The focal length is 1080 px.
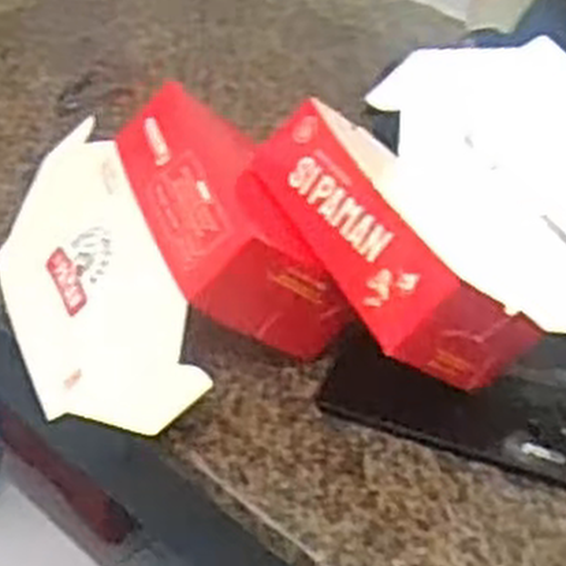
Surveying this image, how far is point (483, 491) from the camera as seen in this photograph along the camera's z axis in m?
0.650

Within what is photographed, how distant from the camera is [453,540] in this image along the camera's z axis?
61.8 centimetres

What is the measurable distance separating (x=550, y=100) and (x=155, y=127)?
0.262 m

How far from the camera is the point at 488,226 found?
2.442ft

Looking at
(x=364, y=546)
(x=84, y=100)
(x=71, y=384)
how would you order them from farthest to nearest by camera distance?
(x=84, y=100), (x=71, y=384), (x=364, y=546)

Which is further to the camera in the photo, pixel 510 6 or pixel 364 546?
pixel 510 6

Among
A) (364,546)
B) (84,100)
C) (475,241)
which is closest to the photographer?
(364,546)

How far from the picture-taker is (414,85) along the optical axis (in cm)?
79.7

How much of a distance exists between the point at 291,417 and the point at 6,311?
0.713 ft

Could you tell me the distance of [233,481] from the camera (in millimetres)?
638

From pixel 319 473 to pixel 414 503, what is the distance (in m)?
0.058

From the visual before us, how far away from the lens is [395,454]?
66.5 cm

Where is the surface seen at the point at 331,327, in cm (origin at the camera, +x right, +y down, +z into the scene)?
(3.0, 2.8, 69.2)

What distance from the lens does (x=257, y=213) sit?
2.207 feet

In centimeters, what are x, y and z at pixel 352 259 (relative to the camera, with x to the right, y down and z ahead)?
(4.0, -1.3, 64.2)

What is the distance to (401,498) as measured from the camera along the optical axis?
638mm

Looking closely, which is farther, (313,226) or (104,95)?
(104,95)

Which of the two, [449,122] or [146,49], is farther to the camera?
[146,49]

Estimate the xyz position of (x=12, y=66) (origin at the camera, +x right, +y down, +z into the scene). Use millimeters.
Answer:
(-251, -202, 1006)

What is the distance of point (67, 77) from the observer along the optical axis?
0.984m

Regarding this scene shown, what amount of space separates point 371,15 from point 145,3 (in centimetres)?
23.0

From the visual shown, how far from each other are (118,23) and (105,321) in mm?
499
